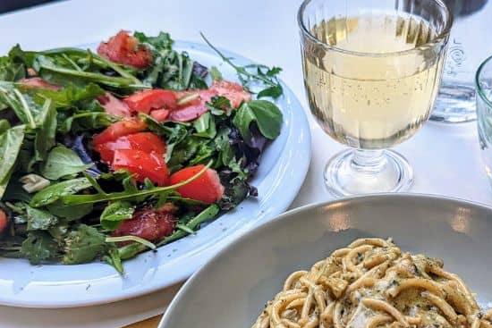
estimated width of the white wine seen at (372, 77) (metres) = 0.08
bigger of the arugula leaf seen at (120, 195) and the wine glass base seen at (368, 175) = arugula leaf
